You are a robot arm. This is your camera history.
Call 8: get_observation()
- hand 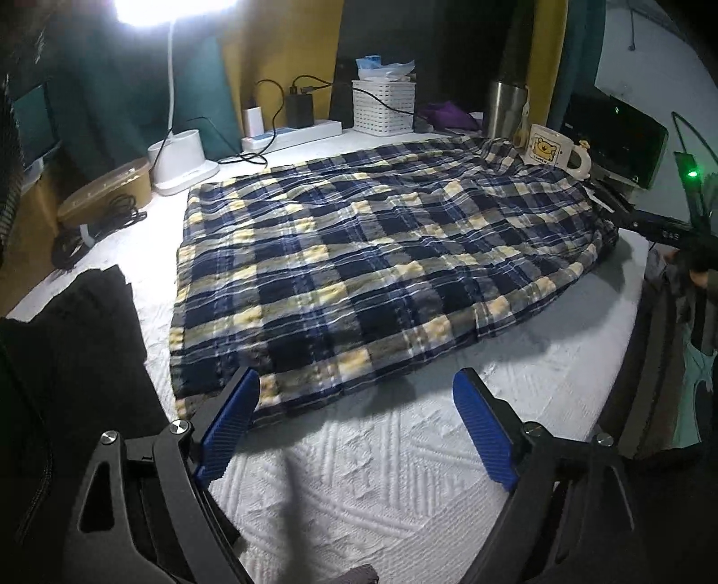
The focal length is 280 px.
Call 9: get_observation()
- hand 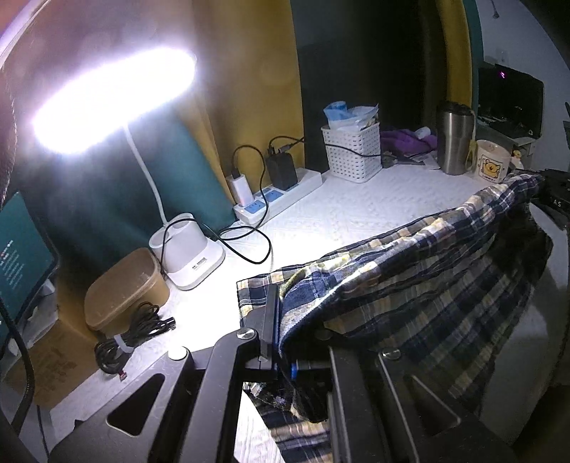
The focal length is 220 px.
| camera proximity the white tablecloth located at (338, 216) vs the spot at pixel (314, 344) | spot at pixel (314, 344) |
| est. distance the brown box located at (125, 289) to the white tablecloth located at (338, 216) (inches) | 14.7 |
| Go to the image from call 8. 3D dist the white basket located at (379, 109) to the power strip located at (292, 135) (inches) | 6.7 |
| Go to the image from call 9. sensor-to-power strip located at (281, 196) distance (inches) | 16.4 |
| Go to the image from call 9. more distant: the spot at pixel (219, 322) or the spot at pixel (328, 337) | spot at pixel (219, 322) |
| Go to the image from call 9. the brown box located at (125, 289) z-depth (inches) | 10.4 |
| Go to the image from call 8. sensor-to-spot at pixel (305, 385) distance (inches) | 5.2 |
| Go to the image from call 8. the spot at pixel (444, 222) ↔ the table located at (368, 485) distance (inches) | 7.9 |
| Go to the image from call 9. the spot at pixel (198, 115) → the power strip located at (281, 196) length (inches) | 8.6 |
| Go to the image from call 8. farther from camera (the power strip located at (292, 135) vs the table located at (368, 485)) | power strip |
